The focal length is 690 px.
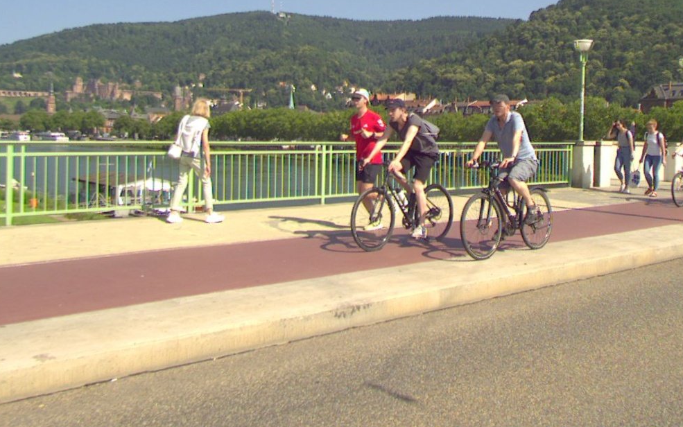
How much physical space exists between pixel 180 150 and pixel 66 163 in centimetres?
144

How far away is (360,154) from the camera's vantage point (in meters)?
9.25

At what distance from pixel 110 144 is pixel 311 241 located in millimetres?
3212

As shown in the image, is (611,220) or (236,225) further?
(611,220)

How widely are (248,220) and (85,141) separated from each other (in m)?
2.42

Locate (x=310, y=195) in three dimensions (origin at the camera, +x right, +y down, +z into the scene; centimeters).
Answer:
(-51, -30, 1172)

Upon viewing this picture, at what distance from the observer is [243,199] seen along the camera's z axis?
10.9m

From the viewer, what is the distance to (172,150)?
940 cm

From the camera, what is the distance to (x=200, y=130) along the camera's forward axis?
9409mm

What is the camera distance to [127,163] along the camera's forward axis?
9.76 metres

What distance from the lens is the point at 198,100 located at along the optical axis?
9.48 m

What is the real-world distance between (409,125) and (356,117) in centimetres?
131

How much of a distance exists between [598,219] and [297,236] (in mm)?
5105

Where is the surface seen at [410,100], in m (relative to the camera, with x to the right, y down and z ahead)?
(0.81, -1.27, 7.96)

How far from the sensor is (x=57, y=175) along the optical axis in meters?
9.14

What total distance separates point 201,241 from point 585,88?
11.5m

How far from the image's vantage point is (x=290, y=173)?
11.5 meters

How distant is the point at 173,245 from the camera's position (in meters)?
7.78

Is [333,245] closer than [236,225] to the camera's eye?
Yes

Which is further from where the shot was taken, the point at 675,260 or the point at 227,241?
the point at 675,260

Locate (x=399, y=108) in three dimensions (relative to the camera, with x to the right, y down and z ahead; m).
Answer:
(0.68, -1.18, 7.89)

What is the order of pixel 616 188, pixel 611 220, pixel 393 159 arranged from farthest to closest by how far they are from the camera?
pixel 616 188 → pixel 611 220 → pixel 393 159

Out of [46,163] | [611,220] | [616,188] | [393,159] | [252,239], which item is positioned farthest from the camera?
[616,188]
